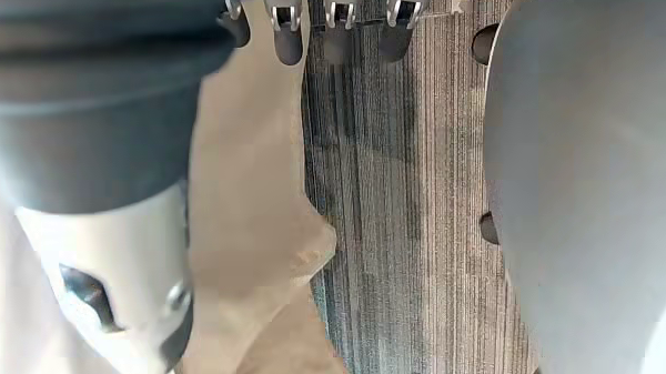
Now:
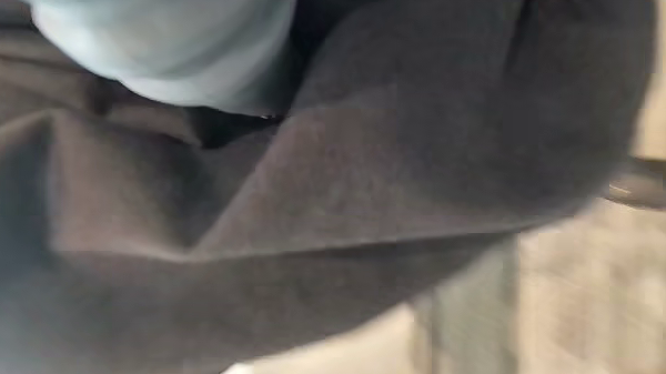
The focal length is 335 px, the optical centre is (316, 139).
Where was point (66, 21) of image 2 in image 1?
out of view
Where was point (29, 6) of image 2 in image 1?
out of view
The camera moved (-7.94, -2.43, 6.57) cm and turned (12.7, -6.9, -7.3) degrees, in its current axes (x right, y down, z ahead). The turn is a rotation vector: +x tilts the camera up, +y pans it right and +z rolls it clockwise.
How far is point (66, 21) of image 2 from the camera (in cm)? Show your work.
In image 1: out of view, so can't triangulate
Estimated depth ≈ 6.3 cm
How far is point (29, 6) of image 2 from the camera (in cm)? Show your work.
In image 1: out of view, so can't triangulate
Estimated depth ≈ 9.1 cm
